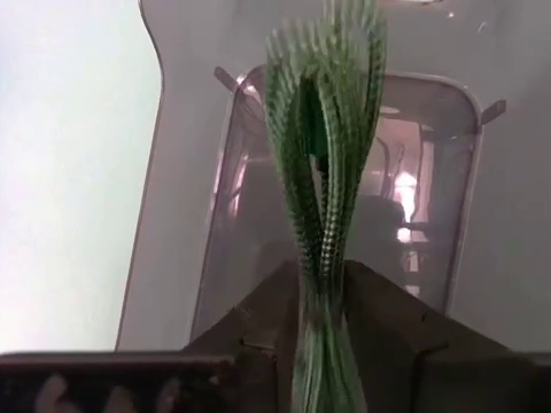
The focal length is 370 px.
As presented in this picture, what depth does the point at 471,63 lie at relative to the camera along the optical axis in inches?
6.91

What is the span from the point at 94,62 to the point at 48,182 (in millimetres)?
75

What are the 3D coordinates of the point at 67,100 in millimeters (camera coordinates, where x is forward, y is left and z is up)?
(220, 122, 62)

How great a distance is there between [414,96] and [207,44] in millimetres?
113

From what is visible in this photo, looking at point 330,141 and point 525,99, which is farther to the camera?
point 525,99

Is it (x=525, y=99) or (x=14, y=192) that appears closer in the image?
(x=525, y=99)

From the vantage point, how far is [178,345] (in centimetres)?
20.1

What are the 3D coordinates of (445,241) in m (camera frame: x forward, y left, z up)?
(0.176, -0.082, -0.017)

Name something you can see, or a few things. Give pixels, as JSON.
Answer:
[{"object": "green cable", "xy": [321, 149]}]

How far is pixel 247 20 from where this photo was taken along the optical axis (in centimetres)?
19.9

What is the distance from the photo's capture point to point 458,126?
0.576 feet

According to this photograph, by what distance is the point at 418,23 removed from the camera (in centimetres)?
18.1

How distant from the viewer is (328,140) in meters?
0.11

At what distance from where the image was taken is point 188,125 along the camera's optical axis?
20.4 cm

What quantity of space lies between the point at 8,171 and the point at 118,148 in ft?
0.24

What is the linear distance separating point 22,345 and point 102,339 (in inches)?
2.16

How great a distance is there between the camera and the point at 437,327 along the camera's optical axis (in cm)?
6.5
